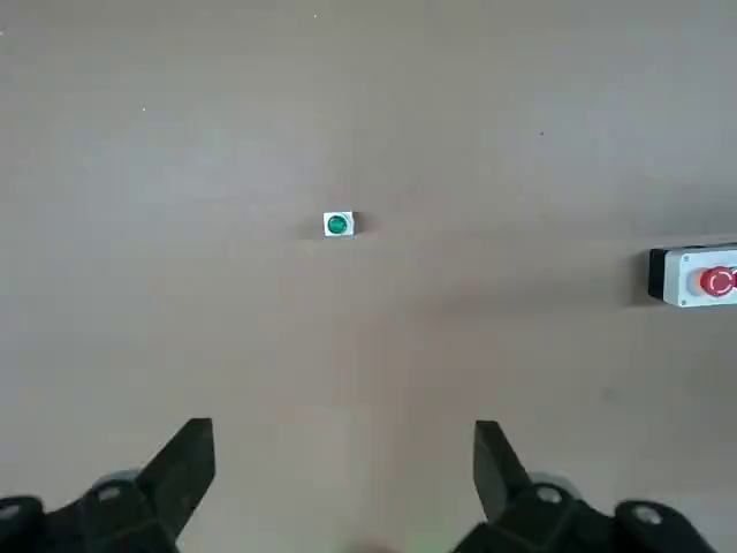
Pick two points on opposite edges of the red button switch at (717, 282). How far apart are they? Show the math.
True span ~ 3.7 cm
Endpoints: (717, 267), (717, 296)
Span in the image = 296 - 267 = 29 px
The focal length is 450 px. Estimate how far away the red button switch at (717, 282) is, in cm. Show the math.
Depth = focal length * true span / span in the image = 450 * 3.7 / 29 = 57.4 cm
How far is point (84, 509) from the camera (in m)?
0.093
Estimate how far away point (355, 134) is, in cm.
59.6
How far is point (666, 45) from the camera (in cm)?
57.5
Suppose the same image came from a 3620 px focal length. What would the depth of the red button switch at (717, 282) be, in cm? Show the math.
Depth = focal length * true span / span in the image = 3620 * 3.7 / 29 = 461.9 cm
